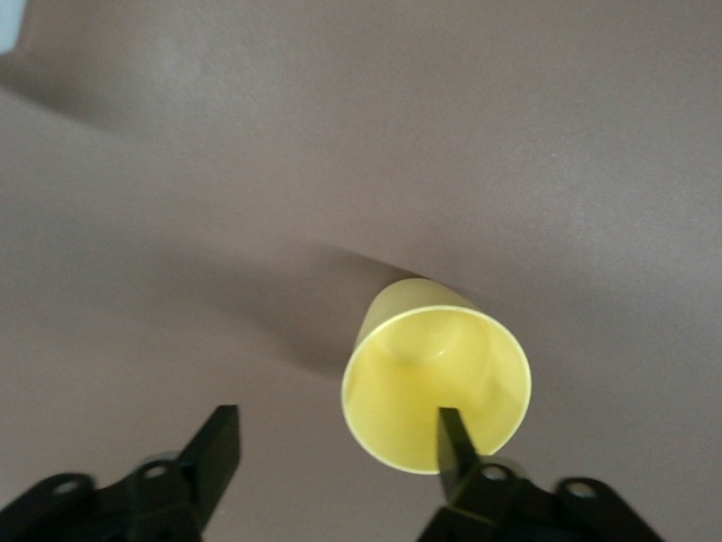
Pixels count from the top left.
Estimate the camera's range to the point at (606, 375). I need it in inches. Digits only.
10.4
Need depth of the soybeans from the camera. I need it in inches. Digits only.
can't see any soybeans
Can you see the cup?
yes
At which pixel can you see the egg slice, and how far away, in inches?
can't see any egg slice
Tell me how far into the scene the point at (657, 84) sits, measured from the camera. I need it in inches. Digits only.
8.8
